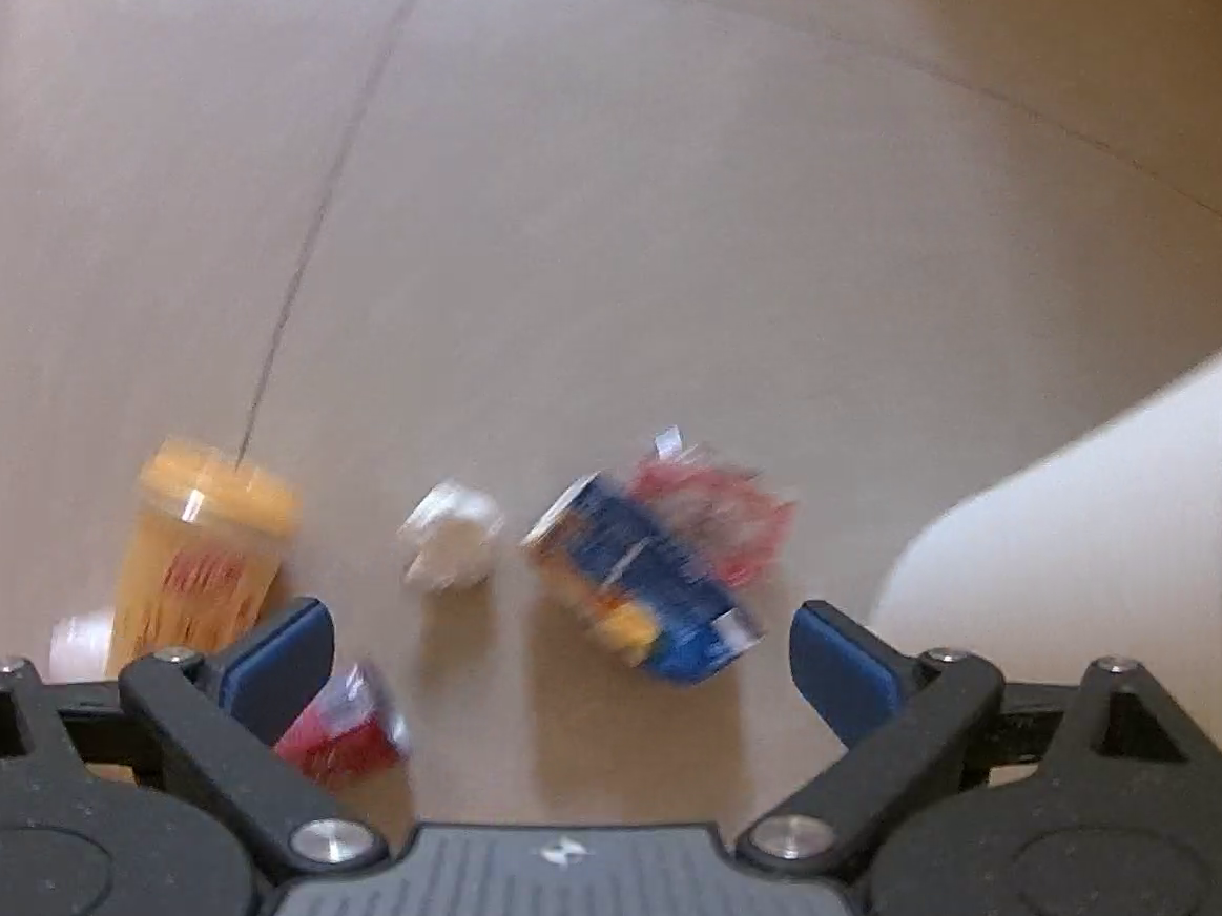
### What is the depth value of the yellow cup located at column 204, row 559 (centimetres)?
28.1 centimetres

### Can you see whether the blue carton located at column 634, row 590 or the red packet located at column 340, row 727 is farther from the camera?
the blue carton

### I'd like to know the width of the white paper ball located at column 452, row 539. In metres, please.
0.049 metres

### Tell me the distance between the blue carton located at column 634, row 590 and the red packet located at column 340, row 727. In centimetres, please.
14.8 centimetres

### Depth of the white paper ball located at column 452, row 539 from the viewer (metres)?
0.361 metres

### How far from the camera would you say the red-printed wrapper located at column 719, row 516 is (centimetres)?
40.5 centimetres

